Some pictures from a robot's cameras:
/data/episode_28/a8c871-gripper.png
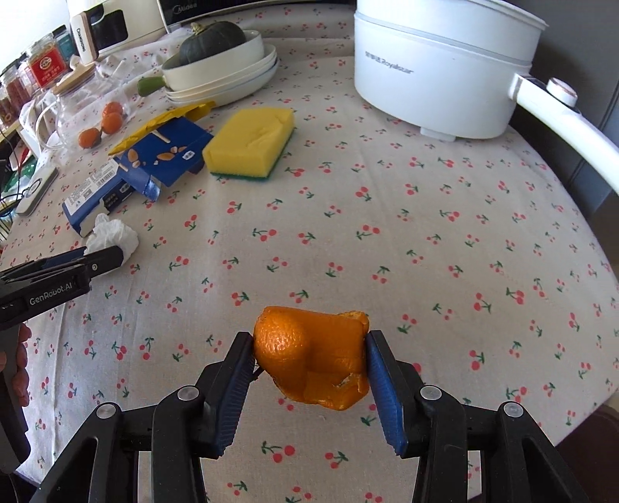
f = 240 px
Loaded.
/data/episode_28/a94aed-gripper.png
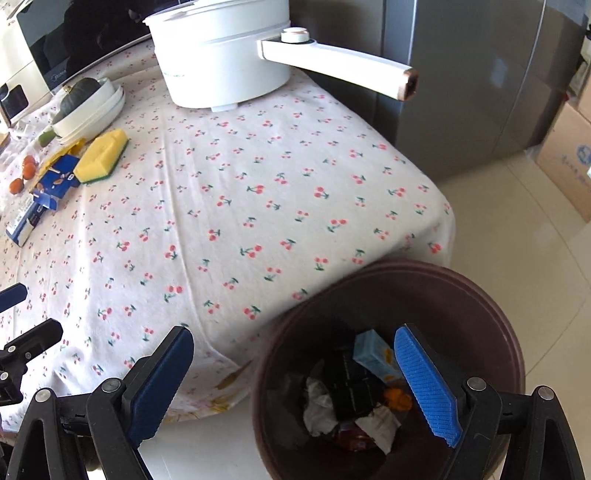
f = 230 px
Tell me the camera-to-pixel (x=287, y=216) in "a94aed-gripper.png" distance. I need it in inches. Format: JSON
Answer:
{"answer_in": 8.8}
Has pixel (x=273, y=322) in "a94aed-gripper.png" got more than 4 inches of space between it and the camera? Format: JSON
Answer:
{"answer": true}
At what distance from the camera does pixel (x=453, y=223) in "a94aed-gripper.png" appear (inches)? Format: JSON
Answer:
{"answer_in": 9.3}
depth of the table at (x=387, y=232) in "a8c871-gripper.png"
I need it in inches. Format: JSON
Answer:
{"answer_in": 7.5}
